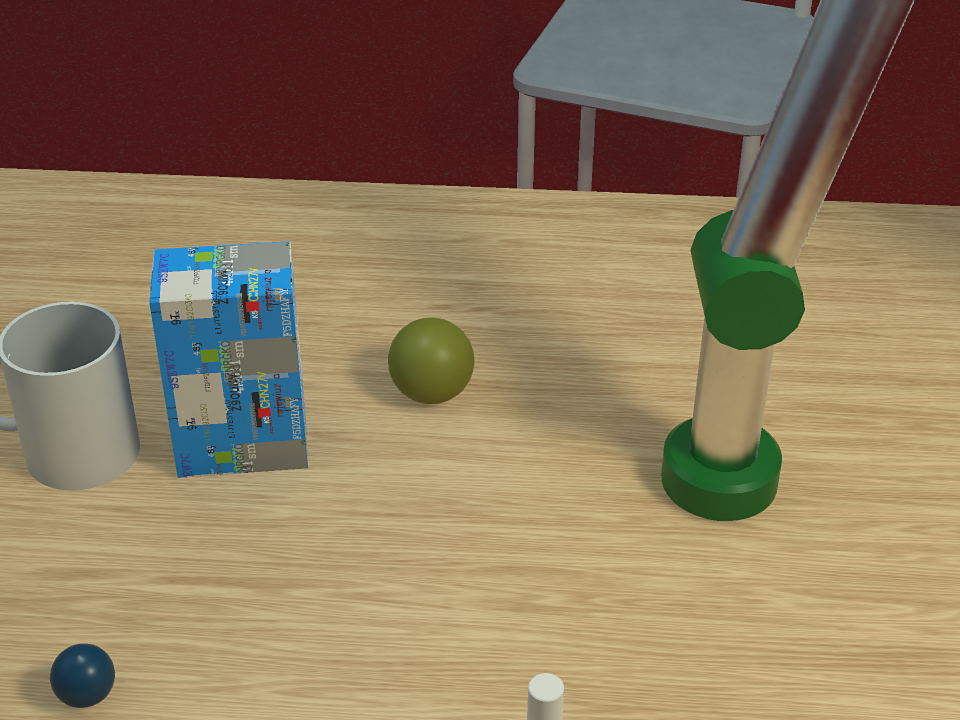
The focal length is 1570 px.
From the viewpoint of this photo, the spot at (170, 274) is 1080 mm away.
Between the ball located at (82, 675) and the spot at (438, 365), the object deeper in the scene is the spot at (438, 365).
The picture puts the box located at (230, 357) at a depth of 1092 mm.
